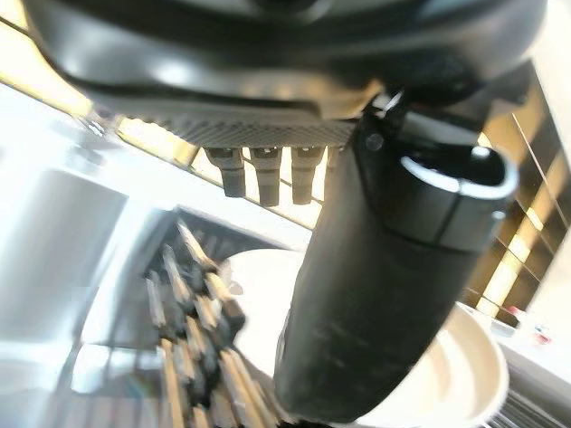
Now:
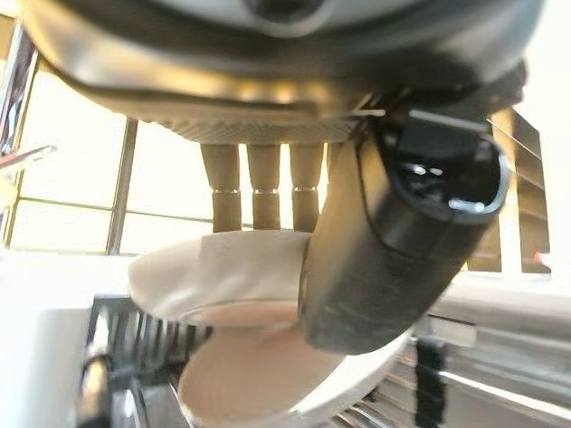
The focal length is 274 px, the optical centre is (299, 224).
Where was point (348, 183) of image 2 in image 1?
moved
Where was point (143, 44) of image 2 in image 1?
on the gripper
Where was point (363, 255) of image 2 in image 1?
on the gripper
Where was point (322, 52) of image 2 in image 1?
on the gripper
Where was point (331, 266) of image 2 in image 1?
moved
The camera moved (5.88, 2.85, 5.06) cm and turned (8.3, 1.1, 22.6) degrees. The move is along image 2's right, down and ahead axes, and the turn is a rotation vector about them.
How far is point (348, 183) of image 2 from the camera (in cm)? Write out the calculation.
In image 1: it moved, so can't triangulate
Depth ≈ 6.2 cm
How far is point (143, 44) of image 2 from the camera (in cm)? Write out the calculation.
In image 1: it moves with the camera, so can't triangulate
Depth ≈ 4.7 cm
